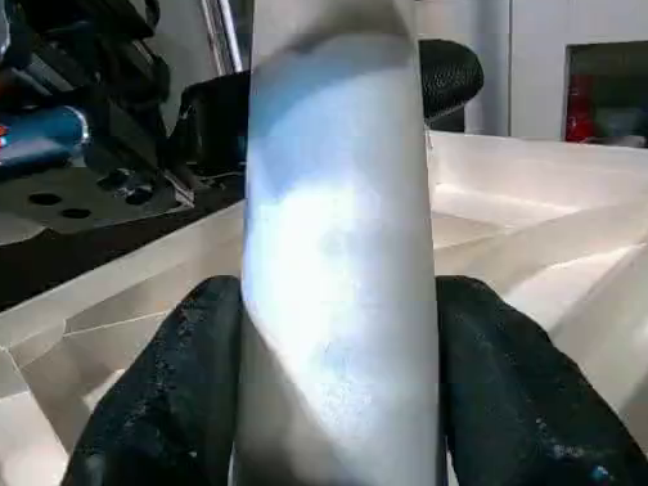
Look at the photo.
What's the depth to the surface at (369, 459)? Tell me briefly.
About 0.079 m.
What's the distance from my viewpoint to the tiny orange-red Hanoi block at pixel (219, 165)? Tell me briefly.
I can't spot any tiny orange-red Hanoi block.
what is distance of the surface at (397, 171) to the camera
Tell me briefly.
It's roughly 0.097 m from the lens.
